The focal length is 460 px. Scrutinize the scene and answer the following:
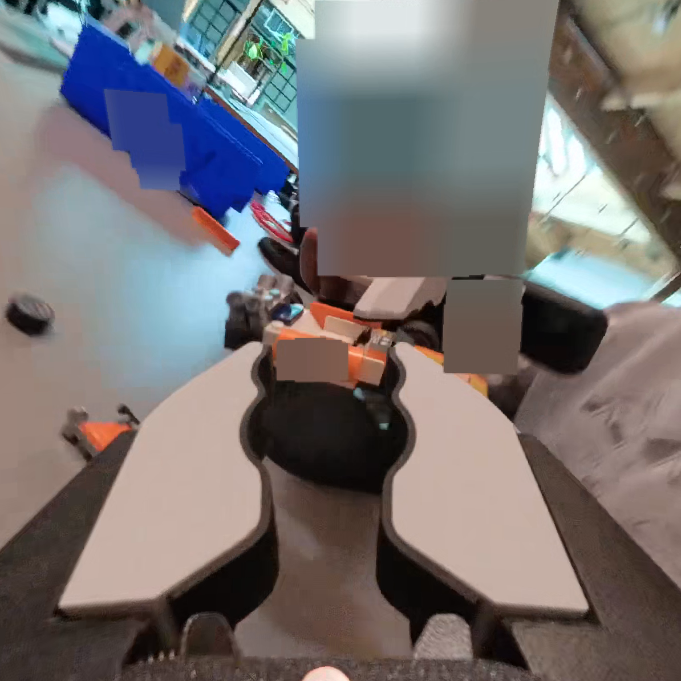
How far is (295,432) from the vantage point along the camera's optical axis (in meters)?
0.316

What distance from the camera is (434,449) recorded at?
0.287 ft

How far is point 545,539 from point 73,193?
1.544ft

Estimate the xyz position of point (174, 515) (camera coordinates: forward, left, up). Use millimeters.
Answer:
(71, 27, -29)

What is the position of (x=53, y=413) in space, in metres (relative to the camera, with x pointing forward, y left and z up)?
(0.206, 0.132, -0.036)

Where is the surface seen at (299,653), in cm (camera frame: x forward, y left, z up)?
(19.6, 1.9, -14.4)

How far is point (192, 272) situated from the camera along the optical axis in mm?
469

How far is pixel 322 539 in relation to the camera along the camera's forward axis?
0.901ft

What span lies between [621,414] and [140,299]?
344mm

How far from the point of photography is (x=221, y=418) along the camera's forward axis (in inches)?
3.67

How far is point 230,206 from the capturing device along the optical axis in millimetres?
732

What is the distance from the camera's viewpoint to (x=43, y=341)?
0.786 ft

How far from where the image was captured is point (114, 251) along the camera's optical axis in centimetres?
38.2

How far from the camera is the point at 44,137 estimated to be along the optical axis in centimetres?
47.9
